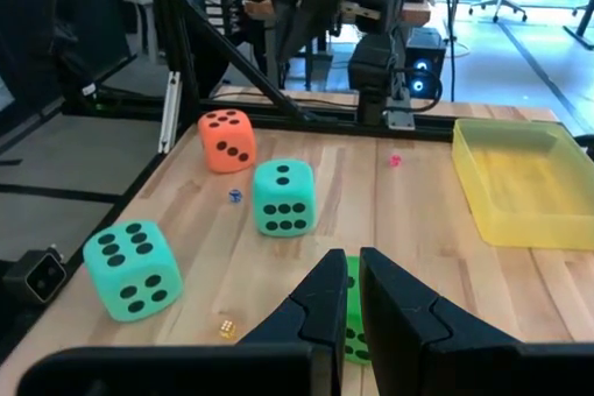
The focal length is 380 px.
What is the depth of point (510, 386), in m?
0.040
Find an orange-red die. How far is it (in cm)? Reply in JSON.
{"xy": [225, 127], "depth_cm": 59.8}
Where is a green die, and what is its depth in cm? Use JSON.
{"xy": [356, 352], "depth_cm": 37.2}
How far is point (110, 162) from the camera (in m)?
2.146
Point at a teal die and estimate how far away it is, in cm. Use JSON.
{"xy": [129, 259], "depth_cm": 38.7}
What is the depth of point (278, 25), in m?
0.407
